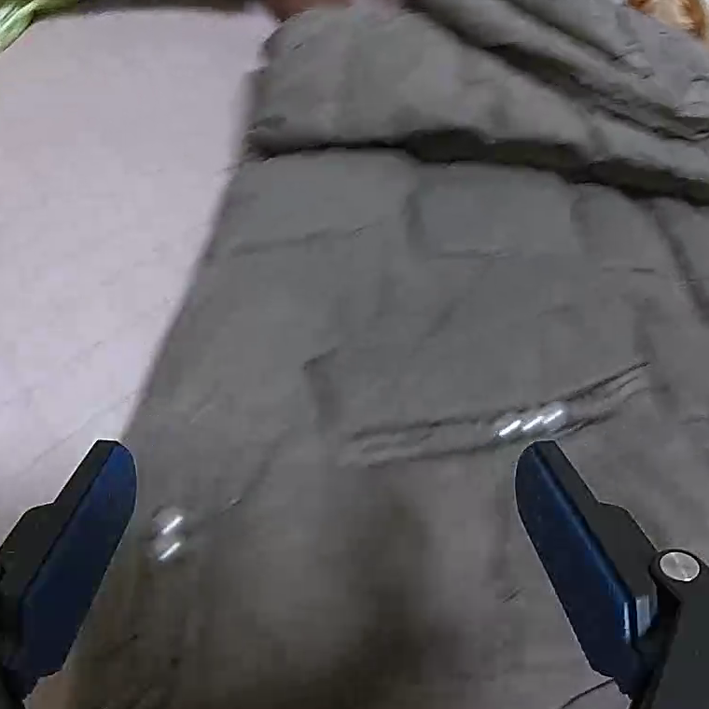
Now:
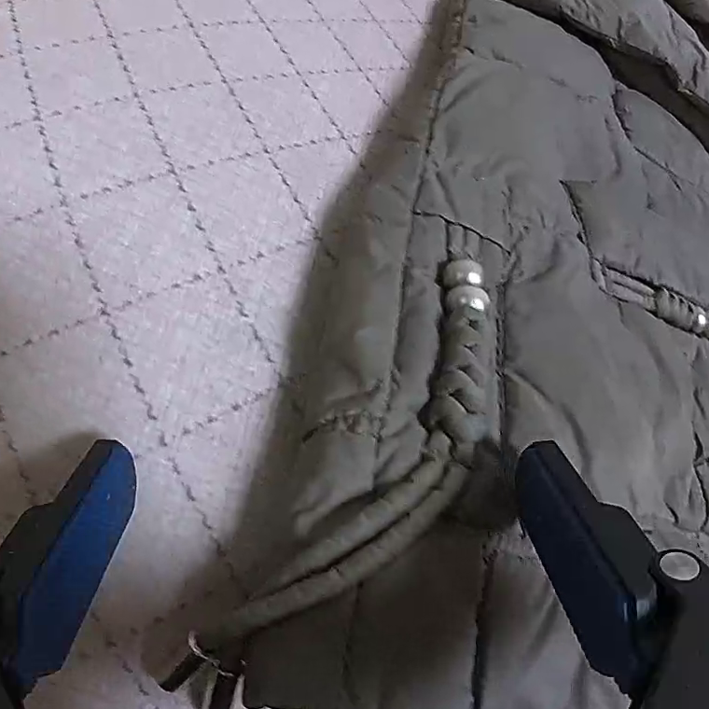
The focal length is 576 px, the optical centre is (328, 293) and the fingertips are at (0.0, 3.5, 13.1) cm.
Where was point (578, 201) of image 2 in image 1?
[322, 378]
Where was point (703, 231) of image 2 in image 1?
[526, 304]
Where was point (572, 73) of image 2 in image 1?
[340, 210]
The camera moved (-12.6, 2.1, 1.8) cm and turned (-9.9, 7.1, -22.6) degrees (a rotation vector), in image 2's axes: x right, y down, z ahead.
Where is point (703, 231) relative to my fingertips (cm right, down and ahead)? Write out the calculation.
Same point in image 1: (526, 304)
Lens distortion: too large to triangulate
Estimated depth ~ 23.5 cm
Right of the camera ~ 18.2 cm
Down from the camera ~ -3.0 cm
From the fingertips = (right, down, depth) - fingertips = (18.2, -3.0, 23.5) - (0.0, 3.5, 13.1) = (18.2, -6.5, 10.4) cm
Between the fingers? no
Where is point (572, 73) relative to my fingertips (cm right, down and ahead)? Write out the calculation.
Same point in image 1: (340, 210)
Lens distortion: too large to triangulate
Estimated depth ~ 25.7 cm
Right of the camera ~ 12.3 cm
Down from the camera ~ -11.1 cm
From the fingertips = (right, down, depth) - fingertips = (12.3, -11.1, 25.7) - (0.0, 3.5, 13.1) = (12.3, -14.6, 12.6) cm
Between the fingers? no
